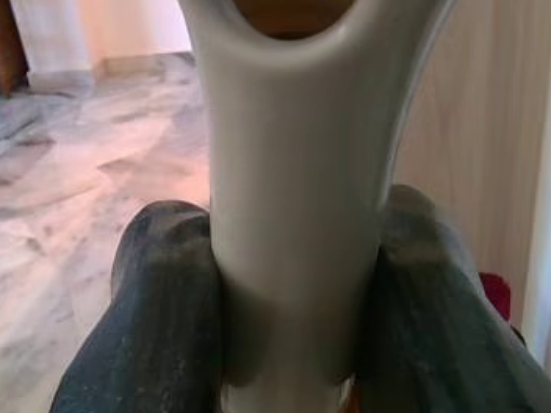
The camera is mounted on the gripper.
Is it the case that the spot at pixel (512,138) lies farther from the camera than the spot at pixel (310,188)? (yes/no) Yes.
Let me check the distance from the spot at pixel (473,125) to the spot at pixel (343,324). No need to be exact. Tell me briefly. Somewhere around 88 cm.
Find the distance between the spot at pixel (367,288) and the spot at pixel (194,257). No need to be exact. Tell me briefly. Close to 2 cm.
Tell me the distance between the camera and the spot at pixel (367,288). No need to be exact. Tell me briefly. That's 8 cm.
